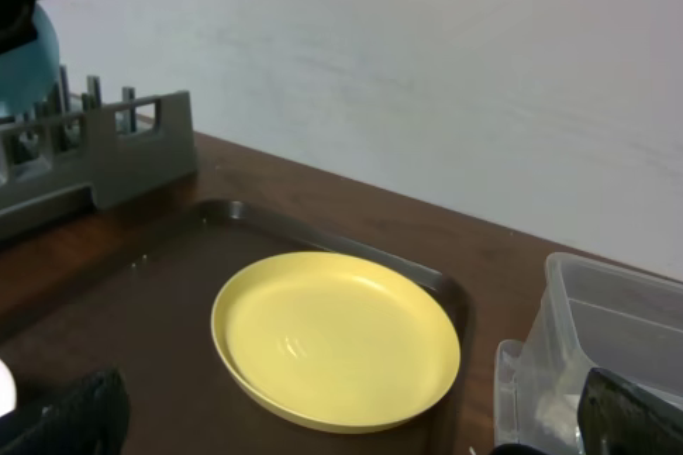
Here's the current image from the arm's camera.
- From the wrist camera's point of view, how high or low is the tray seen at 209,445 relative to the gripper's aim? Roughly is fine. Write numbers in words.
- Down by fourteen centimetres.
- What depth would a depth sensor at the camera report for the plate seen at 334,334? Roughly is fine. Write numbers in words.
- Thirty-six centimetres.
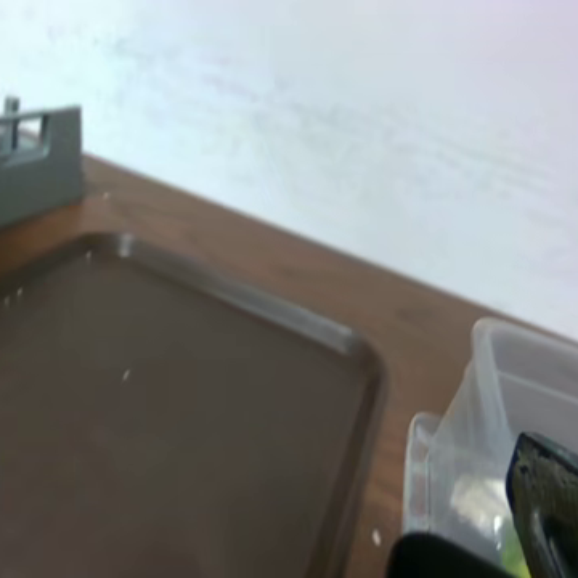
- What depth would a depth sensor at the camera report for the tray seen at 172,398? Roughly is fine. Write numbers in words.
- Thirty-four centimetres.
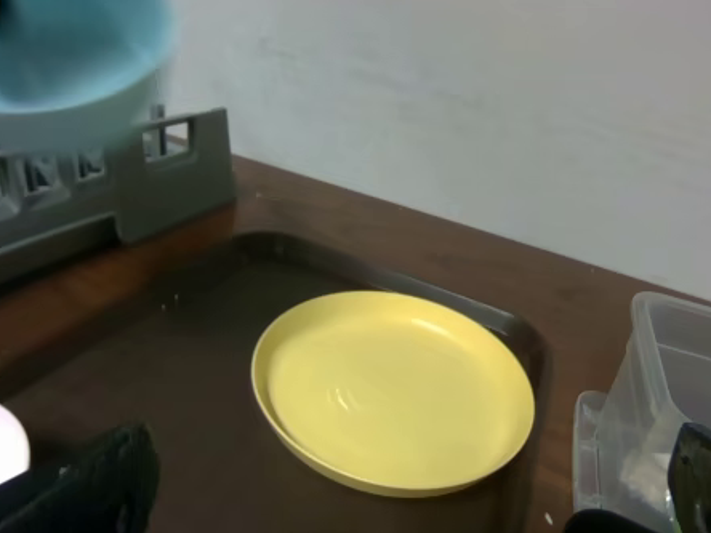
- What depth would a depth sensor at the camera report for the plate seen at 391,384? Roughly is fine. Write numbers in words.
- Thirty-six centimetres.
